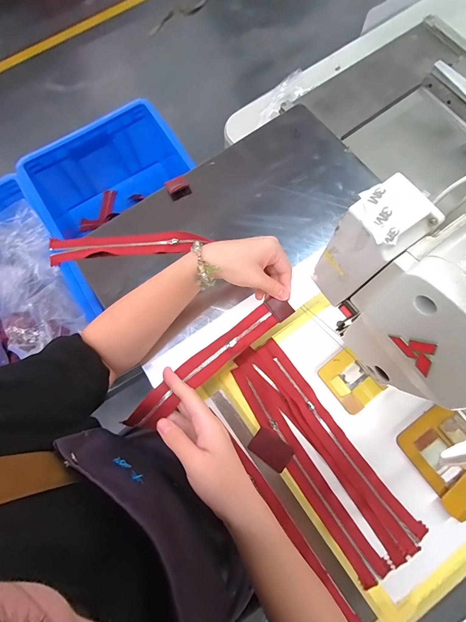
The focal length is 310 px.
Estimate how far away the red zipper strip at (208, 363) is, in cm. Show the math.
Opposite edges: (130, 427), (282, 301)
Real size ~ 23.1 cm
Size in pixels = sqrt((282 - 130)**2 + (427 - 301)**2) = 197 px
Depth = focal length * real size / size in pixels = 310 * 23.1 / 197 = 36.4 cm
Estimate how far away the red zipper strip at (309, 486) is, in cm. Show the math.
Opposite edges: (238, 366), (376, 582)
Real size ~ 32.2 cm
Size in pixels = sqrt((376 - 238)**2 + (582 - 366)**2) = 256 px
Depth = focal length * real size / size in pixels = 310 * 32.2 / 256 = 39.0 cm
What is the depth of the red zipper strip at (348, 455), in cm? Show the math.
Opposite edges: (264, 344), (414, 553)
Real size ~ 32.9 cm
Size in pixels = sqrt((414 - 264)**2 + (553 - 344)**2) = 257 px
Depth = focal length * real size / size in pixels = 310 * 32.9 / 257 = 39.7 cm
